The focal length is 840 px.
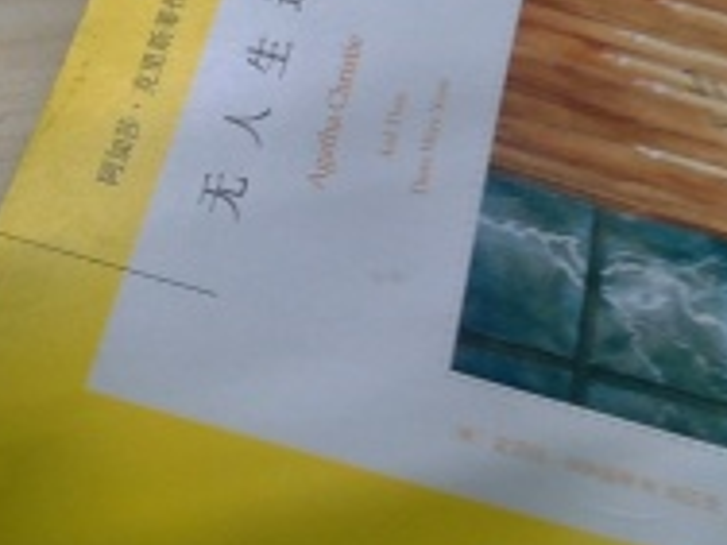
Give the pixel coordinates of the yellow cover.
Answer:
(326, 241)

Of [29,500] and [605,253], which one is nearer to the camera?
[29,500]

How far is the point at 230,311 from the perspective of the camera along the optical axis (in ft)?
0.393

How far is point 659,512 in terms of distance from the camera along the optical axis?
0.120m

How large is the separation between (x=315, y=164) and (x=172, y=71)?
27 millimetres

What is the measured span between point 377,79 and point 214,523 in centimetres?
7.1

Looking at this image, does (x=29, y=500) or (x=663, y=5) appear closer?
(x=29, y=500)

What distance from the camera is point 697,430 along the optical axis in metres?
0.125

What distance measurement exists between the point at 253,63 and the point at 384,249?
0.120ft

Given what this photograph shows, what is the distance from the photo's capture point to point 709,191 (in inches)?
5.37

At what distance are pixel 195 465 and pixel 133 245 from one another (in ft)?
0.108

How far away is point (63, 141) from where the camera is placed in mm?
124

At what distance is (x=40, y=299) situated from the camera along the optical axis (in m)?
0.117

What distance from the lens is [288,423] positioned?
11.6 cm

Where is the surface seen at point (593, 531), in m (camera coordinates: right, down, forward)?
(0.030, 0.034, 0.118)

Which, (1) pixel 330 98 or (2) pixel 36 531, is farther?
(1) pixel 330 98

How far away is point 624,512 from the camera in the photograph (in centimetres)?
11.9

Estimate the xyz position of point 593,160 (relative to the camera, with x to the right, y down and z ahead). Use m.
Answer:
(0.035, -0.018, 0.135)
